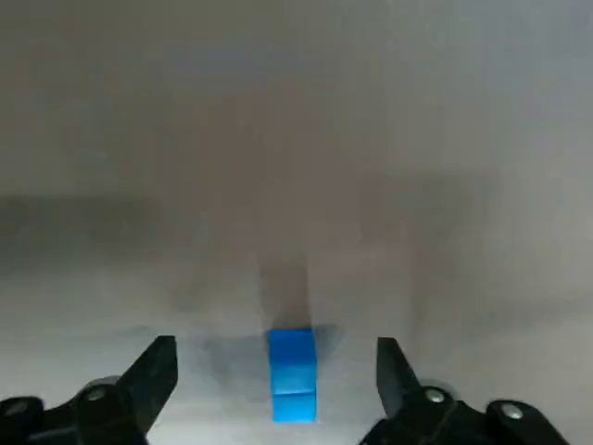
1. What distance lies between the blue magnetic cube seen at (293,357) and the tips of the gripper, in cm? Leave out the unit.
0.8
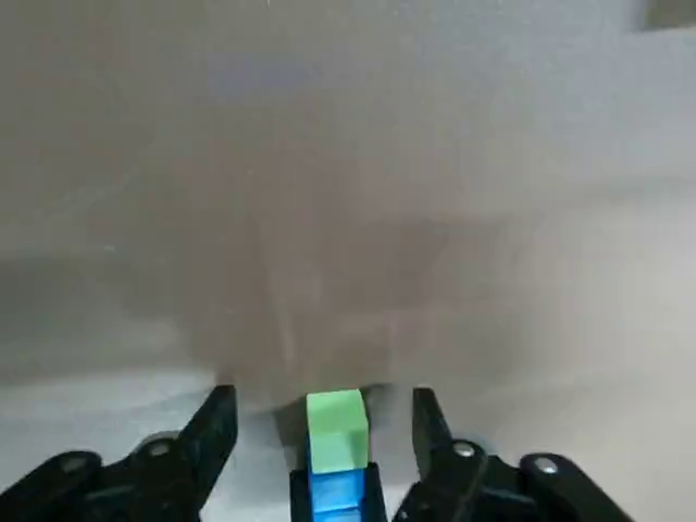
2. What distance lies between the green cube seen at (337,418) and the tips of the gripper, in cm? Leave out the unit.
1.6
